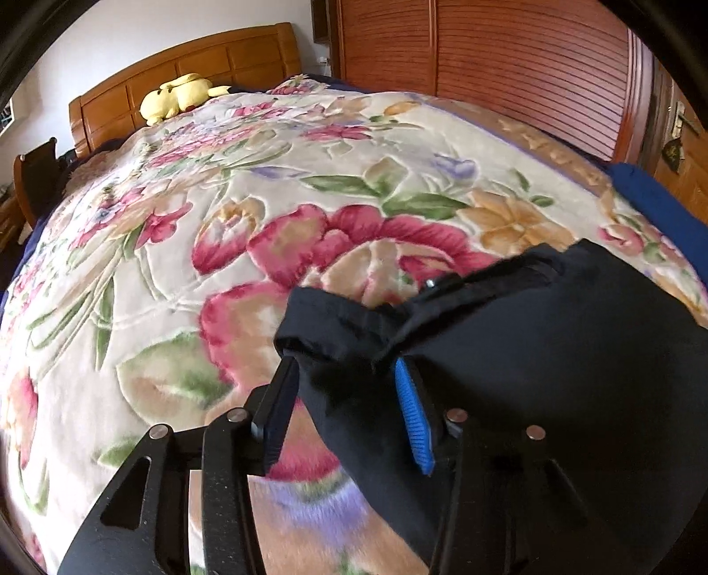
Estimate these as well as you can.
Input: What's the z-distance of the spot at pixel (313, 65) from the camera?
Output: The spot at pixel (313, 65) lies at roughly 1.128 m from the camera.
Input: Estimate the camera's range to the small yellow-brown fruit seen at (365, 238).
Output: I can't see the small yellow-brown fruit here.
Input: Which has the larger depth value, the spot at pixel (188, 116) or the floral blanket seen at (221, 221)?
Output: Between the spot at pixel (188, 116) and the floral blanket seen at (221, 221), the object deeper in the scene is the spot at pixel (188, 116).
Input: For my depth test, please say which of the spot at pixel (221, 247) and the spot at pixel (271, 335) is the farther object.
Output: Seen from the camera, of the spot at pixel (221, 247) and the spot at pixel (271, 335) the further one is the spot at pixel (221, 247).
